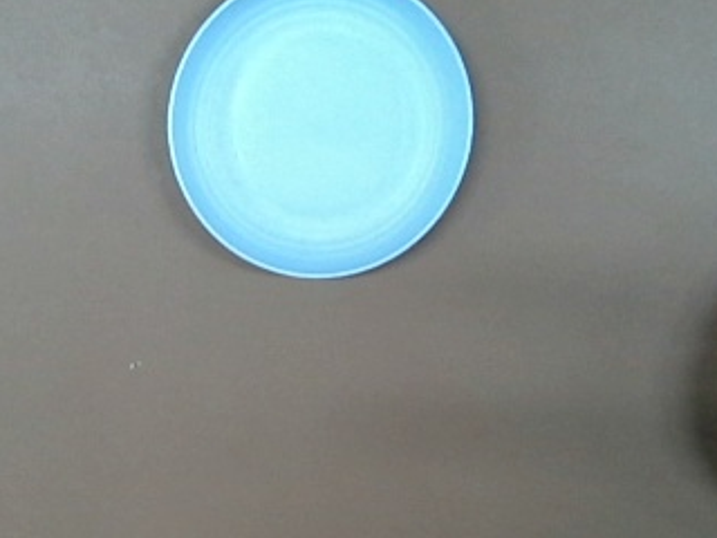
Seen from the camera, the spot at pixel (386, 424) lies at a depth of 635 mm.
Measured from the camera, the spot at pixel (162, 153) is 599 mm away.
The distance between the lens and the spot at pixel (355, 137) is 602 mm.
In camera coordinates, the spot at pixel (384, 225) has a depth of 604 mm.
